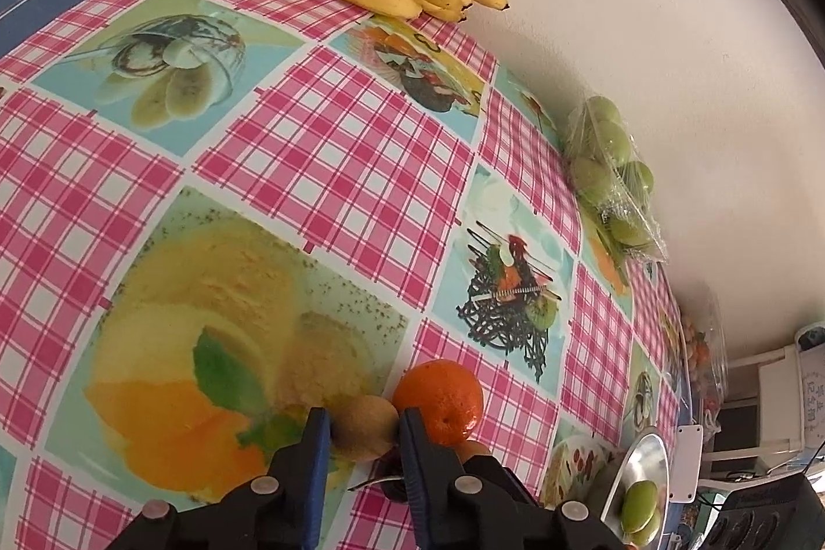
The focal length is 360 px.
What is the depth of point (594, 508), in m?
0.190
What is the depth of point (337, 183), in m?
0.157
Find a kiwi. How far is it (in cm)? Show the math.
Location: (362, 430)
Edges: (362, 394), (368, 461)
Apparent span = sqrt((368 - 362)**2 + (461 - 394)**2) = 67 px
Actual span ~ 2.5 cm
Distance = focal length * actual span / apparent span = 360 * 2.5 / 67 = 13.4 cm
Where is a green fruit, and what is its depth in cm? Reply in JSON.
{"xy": [637, 502], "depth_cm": 22.4}
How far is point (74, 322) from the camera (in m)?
0.097
